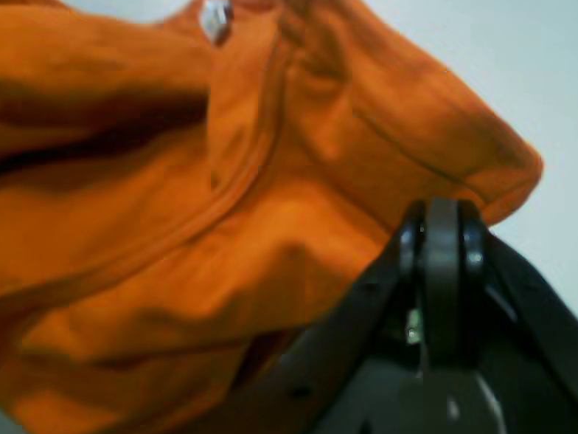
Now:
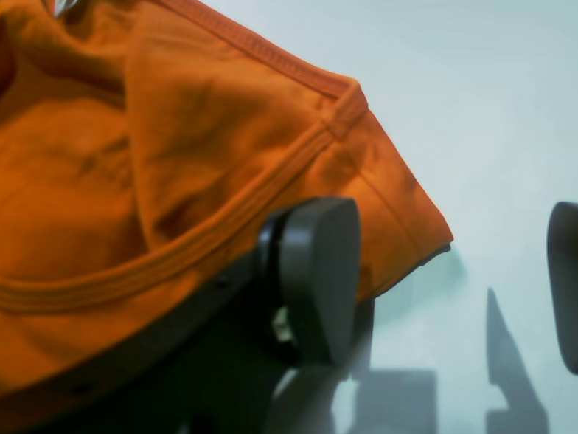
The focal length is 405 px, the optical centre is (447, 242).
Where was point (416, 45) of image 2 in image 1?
[526, 92]
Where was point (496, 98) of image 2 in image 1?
out of view
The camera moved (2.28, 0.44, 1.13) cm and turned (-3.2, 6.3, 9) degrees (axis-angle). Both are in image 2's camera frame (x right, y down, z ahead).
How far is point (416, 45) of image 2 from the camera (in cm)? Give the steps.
Match in image 1: (526, 92)
Lens distortion: small
With the camera's turn undone = (526, 92) rotated by (3.2, -6.3, -9) degrees = (456, 61)
Disparity in x = 456 - 416 = 40 px
Pixels from centre = 456 - 447 = 9 px
Depth = (focal length · move right - pixels from centre · move ahead) / disparity = (405 · 2.28 - 9 · 1.13) / 40 = (923.4 - 10.17) / 40 = 913.23 / 40 = 22.8 cm
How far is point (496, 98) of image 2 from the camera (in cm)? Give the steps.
Match in image 1: out of view, so can't triangulate
Depth ≈ 23.8 cm
